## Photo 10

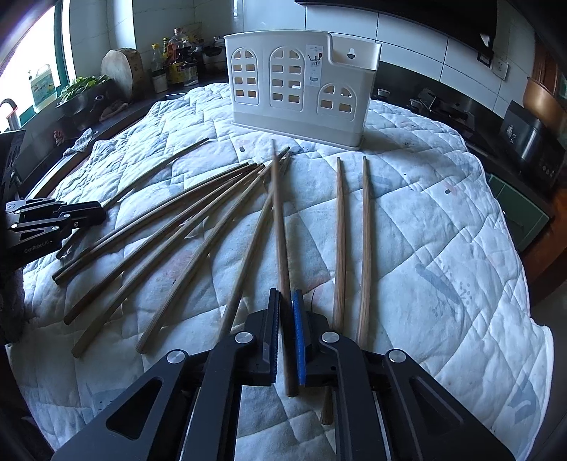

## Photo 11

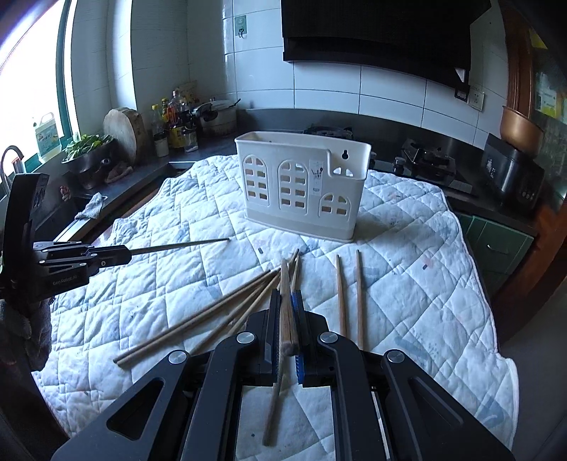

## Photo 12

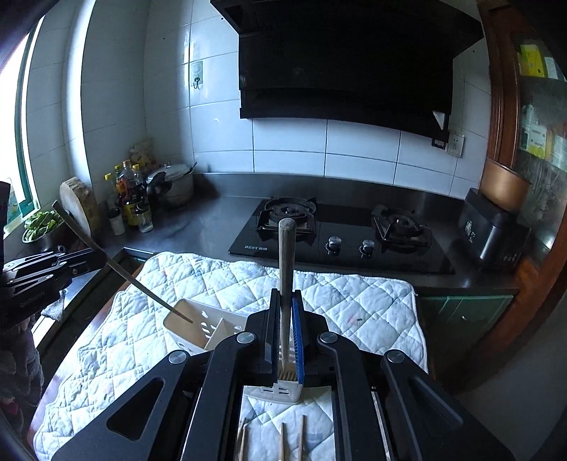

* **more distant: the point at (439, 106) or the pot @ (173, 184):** The pot @ (173, 184)
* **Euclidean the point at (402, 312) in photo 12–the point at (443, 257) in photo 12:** 371 mm
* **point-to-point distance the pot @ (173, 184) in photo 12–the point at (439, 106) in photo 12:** 1198 mm
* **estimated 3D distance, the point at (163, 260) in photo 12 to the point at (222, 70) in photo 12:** 855 mm
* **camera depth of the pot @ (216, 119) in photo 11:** 906 mm
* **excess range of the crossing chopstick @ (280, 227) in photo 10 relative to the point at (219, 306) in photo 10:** 34 mm
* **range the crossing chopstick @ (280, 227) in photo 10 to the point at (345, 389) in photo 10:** 124 mm
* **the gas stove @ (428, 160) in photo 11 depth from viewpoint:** 662 mm
